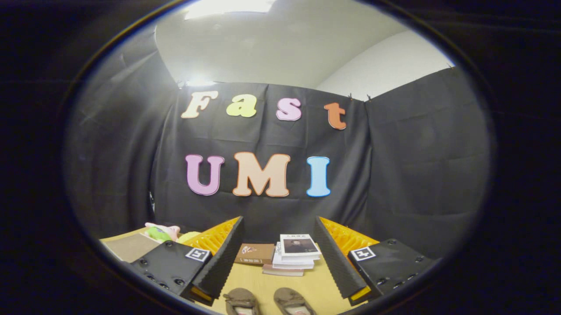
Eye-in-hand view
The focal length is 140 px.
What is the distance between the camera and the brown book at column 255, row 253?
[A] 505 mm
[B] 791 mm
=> A
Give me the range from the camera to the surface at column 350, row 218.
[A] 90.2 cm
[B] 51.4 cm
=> A
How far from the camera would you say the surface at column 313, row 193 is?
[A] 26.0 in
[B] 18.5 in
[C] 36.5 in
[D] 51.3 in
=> C
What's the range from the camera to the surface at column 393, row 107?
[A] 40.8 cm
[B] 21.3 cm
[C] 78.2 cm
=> C
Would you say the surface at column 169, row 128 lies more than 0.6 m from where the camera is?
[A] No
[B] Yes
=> B
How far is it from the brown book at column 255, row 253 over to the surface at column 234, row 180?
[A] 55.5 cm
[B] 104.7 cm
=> A
